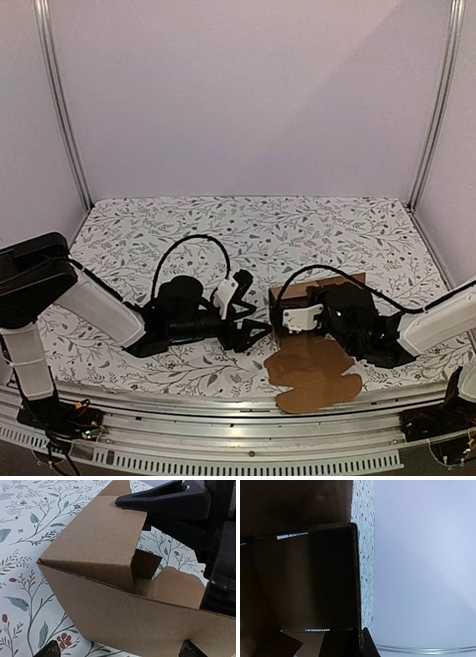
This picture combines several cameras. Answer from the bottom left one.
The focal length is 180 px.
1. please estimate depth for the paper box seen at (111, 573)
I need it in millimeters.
91mm
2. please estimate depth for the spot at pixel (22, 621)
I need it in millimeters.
159mm
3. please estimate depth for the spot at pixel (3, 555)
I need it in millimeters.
203mm
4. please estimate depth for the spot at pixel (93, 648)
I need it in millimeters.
163mm
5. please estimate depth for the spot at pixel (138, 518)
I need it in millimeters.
125mm
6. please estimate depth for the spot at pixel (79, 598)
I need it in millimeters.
108mm
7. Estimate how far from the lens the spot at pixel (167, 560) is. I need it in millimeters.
286mm
